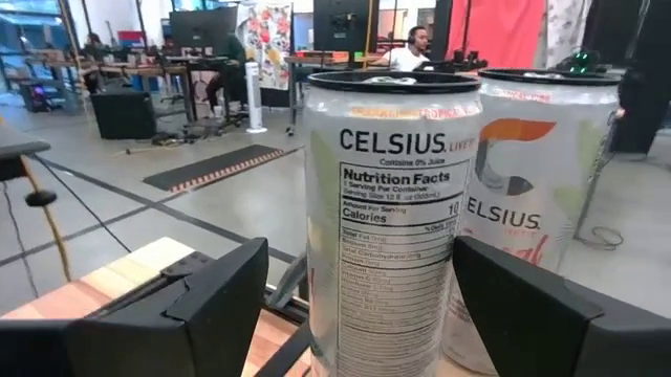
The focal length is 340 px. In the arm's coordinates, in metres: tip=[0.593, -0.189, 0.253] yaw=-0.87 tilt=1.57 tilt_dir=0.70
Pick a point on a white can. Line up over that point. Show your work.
White can: pixel (390, 219)
Spot straight below the gripper: (365, 248)
Error right in the picture: about 0.006 m
Error up in the picture: about -0.010 m, ignoring height (the point only appears above the landing spot because of the viewpoint)
Picture right, in the arm's axes = (cos(yaw), sin(yaw)) = (cos(-0.87), sin(-0.87)) = (0.645, -0.764)
Picture up, in the arm's axes = (-sin(yaw), cos(yaw)) = (0.764, 0.645)
Move = error right * picture right + error up * picture up = 0.006 * (0.645, -0.764) + (-0.010) * (0.764, 0.645) = (-0.004, -0.011) m
New position = tip + move = (0.593, -0.189) + (-0.004, -0.011) = (0.589, -0.200) m
Length of the move = sqrt((-0.004)^2 + (-0.011)^2) = 0.012 m
Lined up before moving (within 0.02 m)? 0.012 < 0.02, so yes
